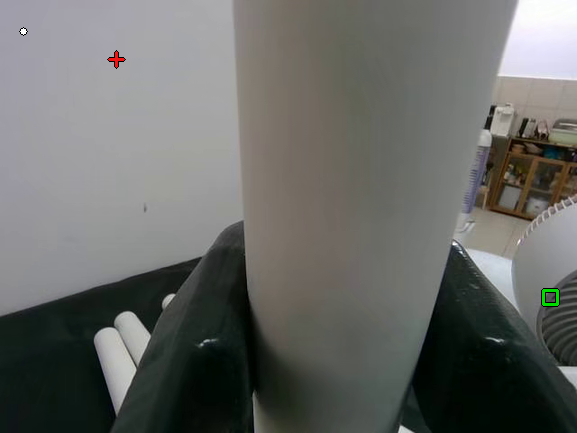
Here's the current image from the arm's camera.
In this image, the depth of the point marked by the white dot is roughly thirty-eight centimetres.
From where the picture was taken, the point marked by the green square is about forty-nine centimetres away.
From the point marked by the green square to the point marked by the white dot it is seventy-one centimetres.
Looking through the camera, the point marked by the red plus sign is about forty-six centimetres away.
